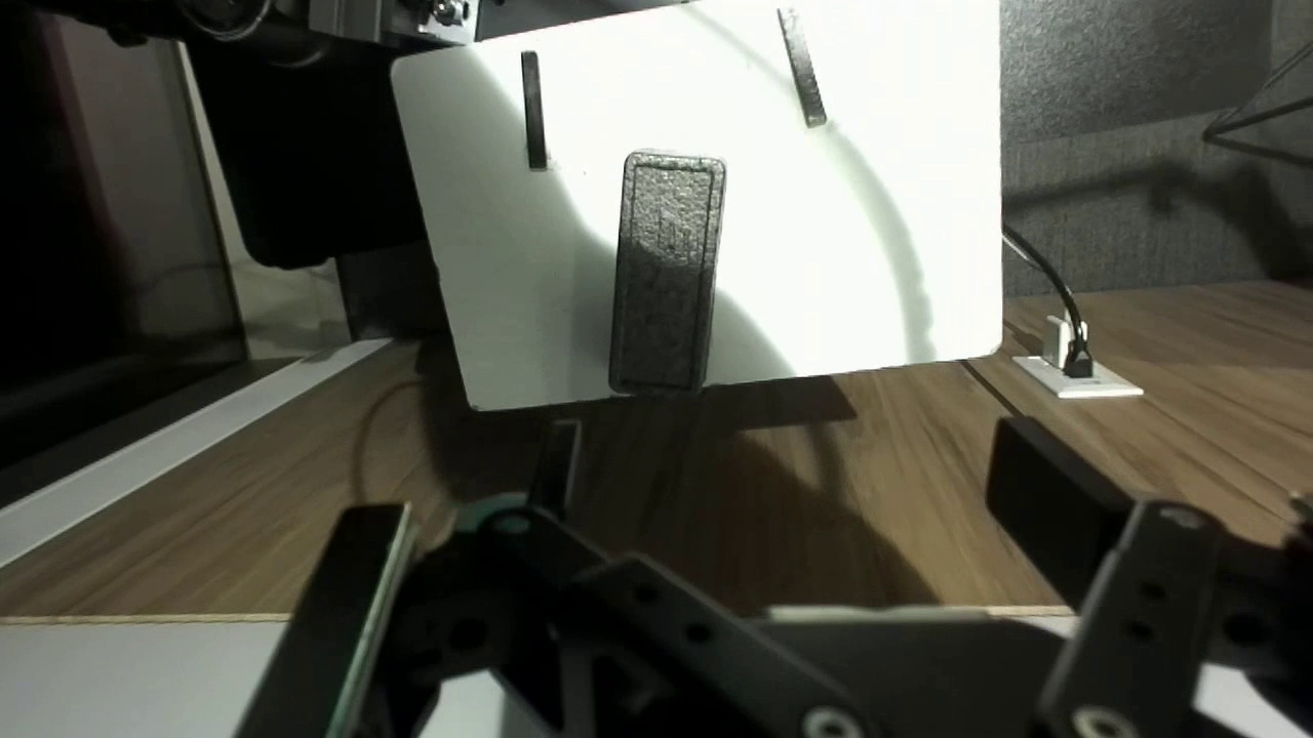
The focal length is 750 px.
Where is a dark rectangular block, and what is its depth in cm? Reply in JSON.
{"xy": [667, 273], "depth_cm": 39.0}
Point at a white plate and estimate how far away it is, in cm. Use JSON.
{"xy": [850, 268], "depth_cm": 39.1}
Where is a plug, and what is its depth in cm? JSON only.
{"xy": [1079, 361], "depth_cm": 87.2}
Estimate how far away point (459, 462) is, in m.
0.776
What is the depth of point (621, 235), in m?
0.394
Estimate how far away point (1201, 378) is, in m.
0.846
